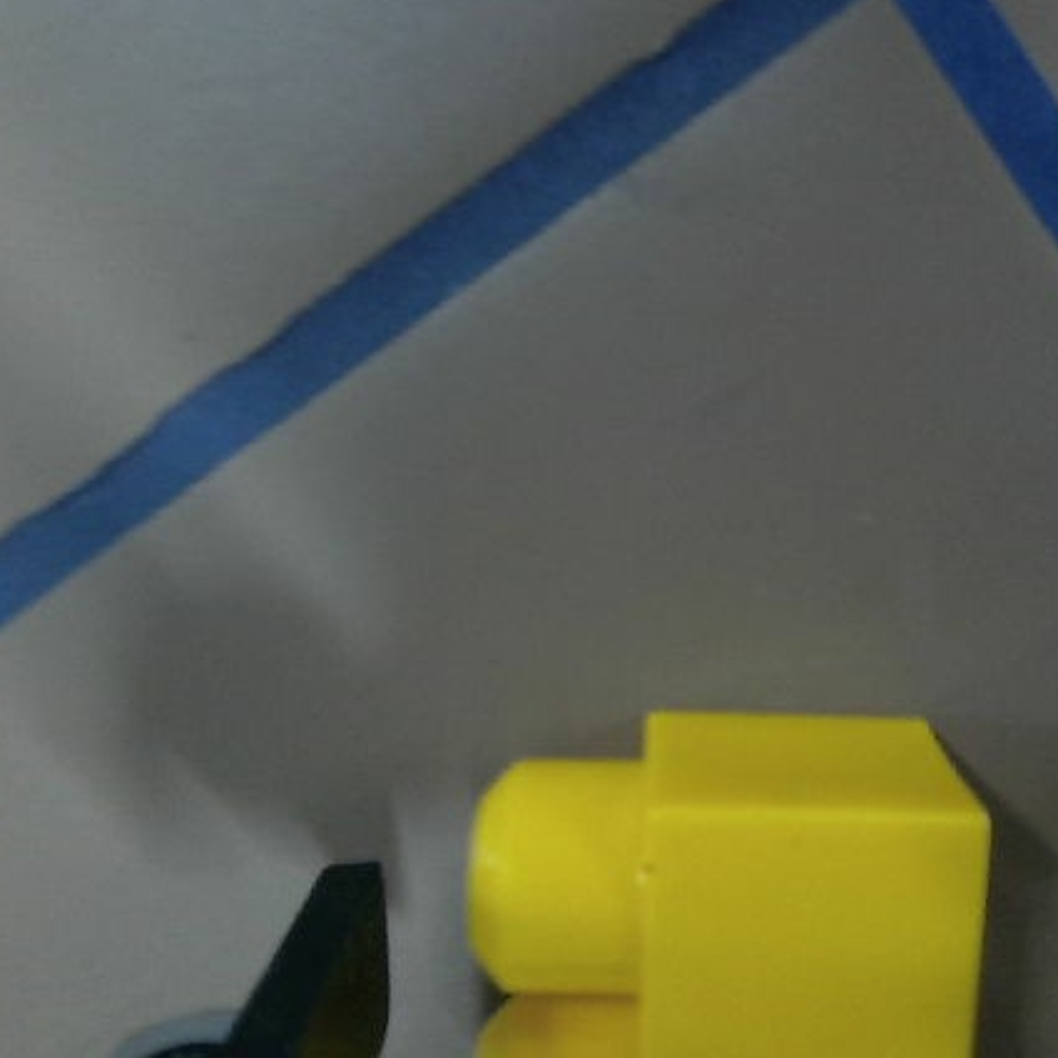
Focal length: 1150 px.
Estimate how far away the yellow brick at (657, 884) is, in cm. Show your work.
Physical size ≈ 6.1 cm
Edge pixels: (469, 884), (989, 884)
Size in the image = 989 - 469 = 520 px
Distance from the camera = focal length × physical size / size in the image = 1150 × 6.1 / 520 = 13.5 cm
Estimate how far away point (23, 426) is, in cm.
15.3
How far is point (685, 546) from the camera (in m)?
0.16
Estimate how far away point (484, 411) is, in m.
0.15
